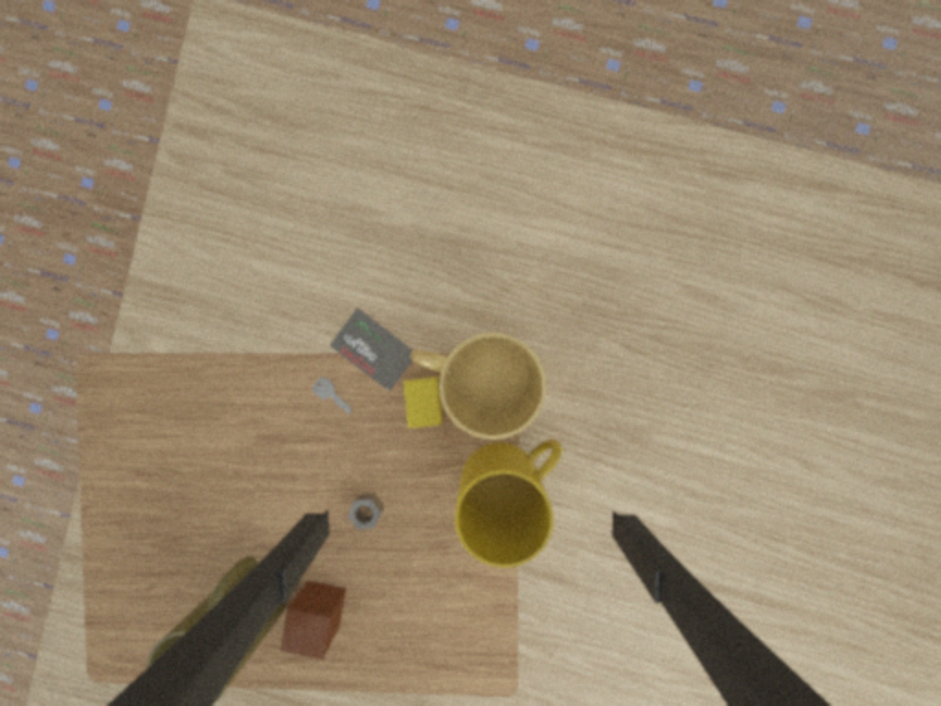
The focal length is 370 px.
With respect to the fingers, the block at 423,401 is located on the left.
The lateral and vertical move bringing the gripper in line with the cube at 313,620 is 162 mm left and 244 mm down.
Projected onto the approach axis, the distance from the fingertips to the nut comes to 282 mm.
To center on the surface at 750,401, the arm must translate right.
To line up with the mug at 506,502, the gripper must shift right.
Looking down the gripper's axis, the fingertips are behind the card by 300 mm.
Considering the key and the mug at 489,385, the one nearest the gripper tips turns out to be the mug.
